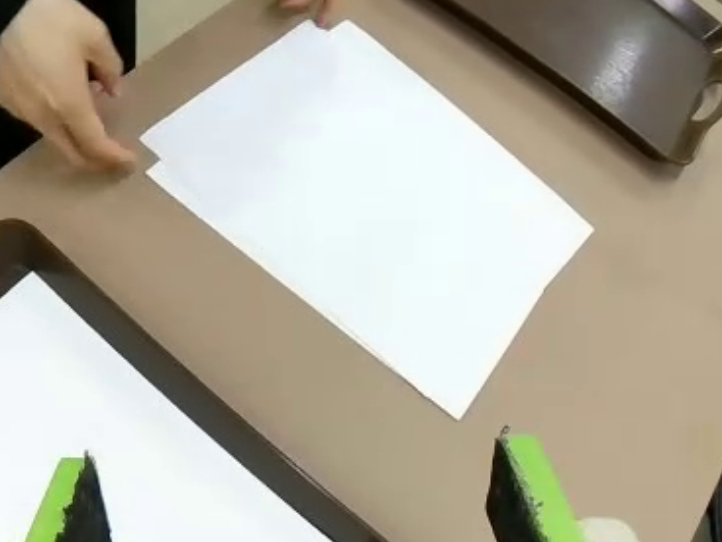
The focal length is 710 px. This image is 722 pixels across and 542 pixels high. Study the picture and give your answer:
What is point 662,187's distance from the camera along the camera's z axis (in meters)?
0.643

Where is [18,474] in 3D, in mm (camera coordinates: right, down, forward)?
(-211, 131, 396)

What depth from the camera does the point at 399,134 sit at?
592 millimetres

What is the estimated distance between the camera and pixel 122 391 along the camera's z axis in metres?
0.438

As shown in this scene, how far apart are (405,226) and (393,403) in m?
0.142

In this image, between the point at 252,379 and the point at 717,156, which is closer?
the point at 252,379

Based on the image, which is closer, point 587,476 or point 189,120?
point 587,476

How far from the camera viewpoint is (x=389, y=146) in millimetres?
584

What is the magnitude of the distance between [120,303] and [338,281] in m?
0.157

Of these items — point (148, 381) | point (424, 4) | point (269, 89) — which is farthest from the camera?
point (424, 4)

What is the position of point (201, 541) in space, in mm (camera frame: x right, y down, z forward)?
(-95, 168, 409)

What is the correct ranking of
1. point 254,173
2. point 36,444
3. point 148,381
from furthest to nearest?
point 254,173 > point 148,381 > point 36,444

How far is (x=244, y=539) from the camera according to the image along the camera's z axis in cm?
41.7

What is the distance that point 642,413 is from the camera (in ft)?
1.743

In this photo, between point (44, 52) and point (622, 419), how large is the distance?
49.4 cm

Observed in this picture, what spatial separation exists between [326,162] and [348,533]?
287 mm

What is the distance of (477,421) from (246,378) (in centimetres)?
16.6

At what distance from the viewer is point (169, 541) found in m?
0.404

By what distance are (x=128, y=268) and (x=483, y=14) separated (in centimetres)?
43.9

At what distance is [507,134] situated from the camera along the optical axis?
2.039 ft

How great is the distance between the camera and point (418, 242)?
54.9 centimetres

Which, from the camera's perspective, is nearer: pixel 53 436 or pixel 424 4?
pixel 53 436

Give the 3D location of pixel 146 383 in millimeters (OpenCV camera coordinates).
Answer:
(-139, 75, 444)
